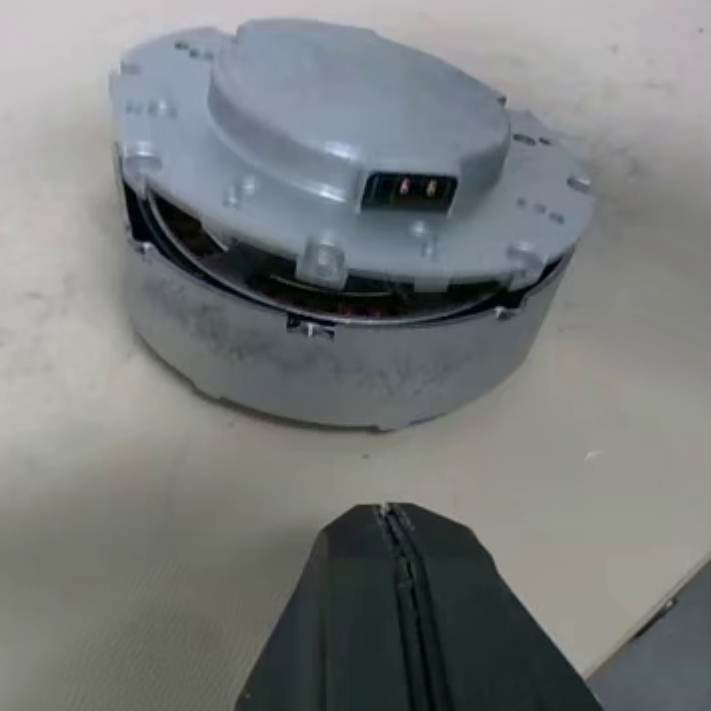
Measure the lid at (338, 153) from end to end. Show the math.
Physical span ≈ 9.0 cm
Endpoints: (132, 50), (551, 260)
Span in pixels = √((551 - 132)² + (260 - 50)²) = 469 px
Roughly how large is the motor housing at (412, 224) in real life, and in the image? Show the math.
Physical span ≈ 8.4 cm
Endpoints: (127, 224), (587, 224)
Span in pixels = 587 - 127 = 460 px
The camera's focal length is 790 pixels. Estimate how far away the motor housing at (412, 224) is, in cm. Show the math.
Depth = focal length × physical span / span in pixels = 790 × 8.4 / 460 = 14.4 cm
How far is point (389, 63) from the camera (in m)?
0.145
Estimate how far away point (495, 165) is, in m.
0.139
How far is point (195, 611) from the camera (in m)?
0.129
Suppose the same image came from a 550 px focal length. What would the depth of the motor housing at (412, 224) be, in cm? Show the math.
Depth = focal length × physical span / span in pixels = 550 × 8.4 / 460 = 10.0 cm
